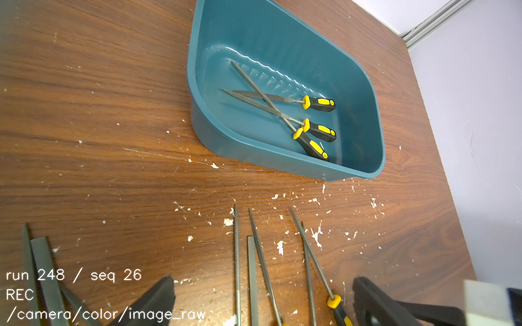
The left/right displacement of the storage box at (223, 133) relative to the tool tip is 3cm left.
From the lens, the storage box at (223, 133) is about 14cm away.
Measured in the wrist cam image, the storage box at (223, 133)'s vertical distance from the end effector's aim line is 5cm up.
